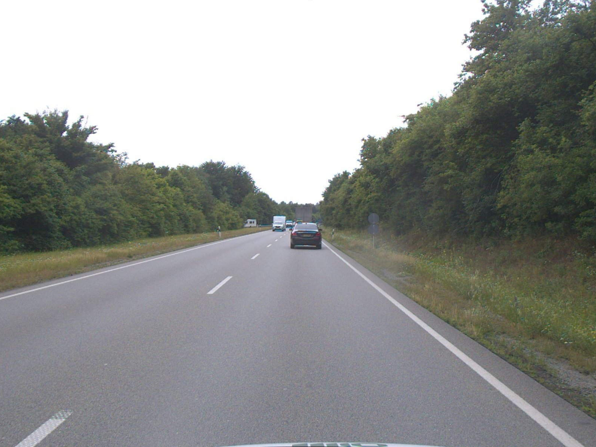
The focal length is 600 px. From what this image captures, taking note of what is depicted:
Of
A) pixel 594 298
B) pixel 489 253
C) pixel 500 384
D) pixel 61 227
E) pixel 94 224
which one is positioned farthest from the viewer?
pixel 94 224

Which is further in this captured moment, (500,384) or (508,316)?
(508,316)

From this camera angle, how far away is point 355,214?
74850mm

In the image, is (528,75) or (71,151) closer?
(528,75)

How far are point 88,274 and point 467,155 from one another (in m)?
17.0

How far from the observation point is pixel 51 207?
35.4 metres

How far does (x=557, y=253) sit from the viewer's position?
17075 millimetres

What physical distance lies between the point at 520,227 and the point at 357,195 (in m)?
51.9

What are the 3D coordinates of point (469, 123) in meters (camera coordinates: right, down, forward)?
(6.01, -3.36, 20.99)

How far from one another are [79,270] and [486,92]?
14.7 meters

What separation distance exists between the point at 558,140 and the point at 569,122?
79.7 inches

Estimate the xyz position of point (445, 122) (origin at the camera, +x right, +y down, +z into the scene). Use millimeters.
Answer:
(6813, -4449, 27681)

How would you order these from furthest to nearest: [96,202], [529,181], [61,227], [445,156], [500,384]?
1. [96,202]
2. [61,227]
3. [445,156]
4. [529,181]
5. [500,384]

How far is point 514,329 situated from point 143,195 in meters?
65.5

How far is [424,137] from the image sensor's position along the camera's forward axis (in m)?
33.0

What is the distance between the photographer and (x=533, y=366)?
6392 mm

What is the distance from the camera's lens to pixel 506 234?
2220cm

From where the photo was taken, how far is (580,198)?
1533 centimetres

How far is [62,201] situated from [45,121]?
54.1ft

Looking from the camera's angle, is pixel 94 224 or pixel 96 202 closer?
pixel 94 224

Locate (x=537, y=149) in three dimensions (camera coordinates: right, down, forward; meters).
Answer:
(7.07, -2.07, 17.61)

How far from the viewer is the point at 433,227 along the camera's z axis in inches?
1309

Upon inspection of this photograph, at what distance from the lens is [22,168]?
120 ft
